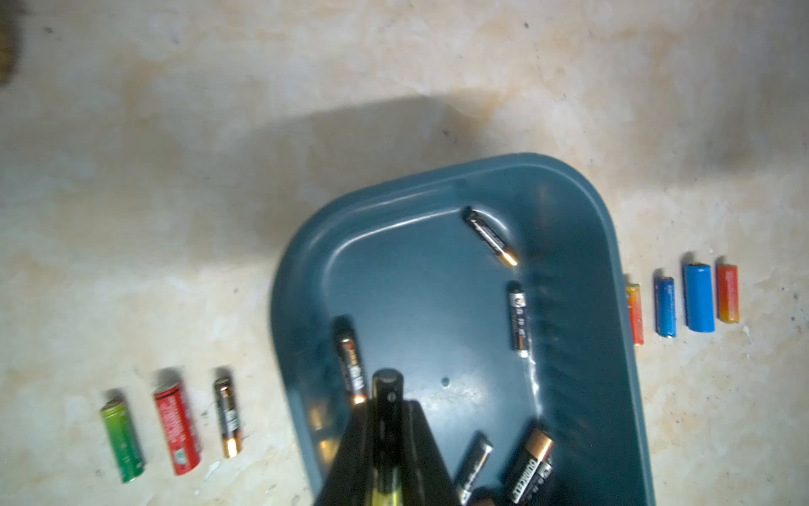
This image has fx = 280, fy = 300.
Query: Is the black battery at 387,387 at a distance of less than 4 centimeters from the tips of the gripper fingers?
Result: yes
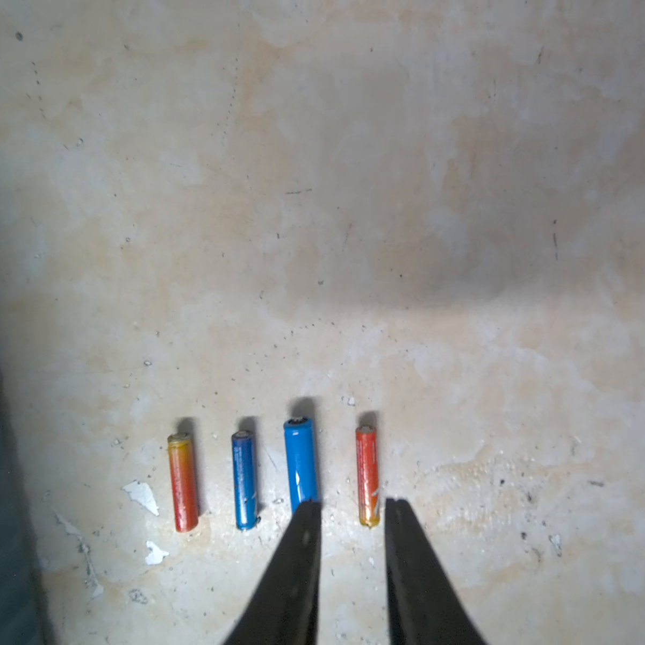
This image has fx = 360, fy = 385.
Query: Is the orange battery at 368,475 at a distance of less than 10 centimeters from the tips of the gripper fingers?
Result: yes
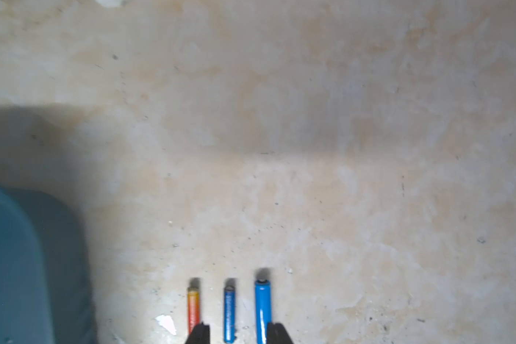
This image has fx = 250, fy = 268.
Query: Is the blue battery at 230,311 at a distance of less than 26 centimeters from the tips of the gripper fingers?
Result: yes
